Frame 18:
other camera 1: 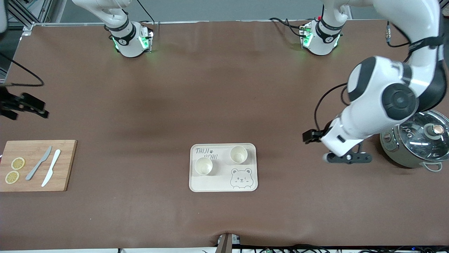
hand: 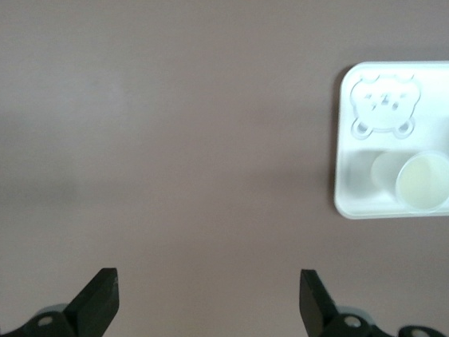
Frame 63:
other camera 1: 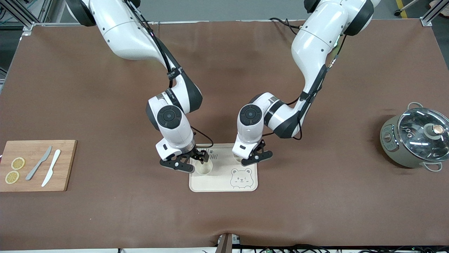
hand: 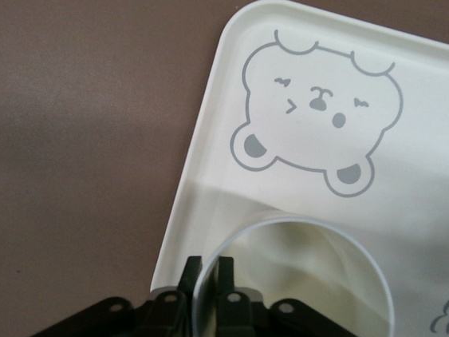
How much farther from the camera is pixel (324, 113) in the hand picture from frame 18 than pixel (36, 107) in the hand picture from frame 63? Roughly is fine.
23 cm
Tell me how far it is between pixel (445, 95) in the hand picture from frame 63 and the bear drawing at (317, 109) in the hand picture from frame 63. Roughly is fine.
about 8 cm
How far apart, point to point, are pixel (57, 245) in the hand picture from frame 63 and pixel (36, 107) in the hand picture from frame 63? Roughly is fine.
about 9 cm
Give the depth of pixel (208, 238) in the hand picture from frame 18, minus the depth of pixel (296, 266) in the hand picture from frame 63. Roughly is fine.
27 cm
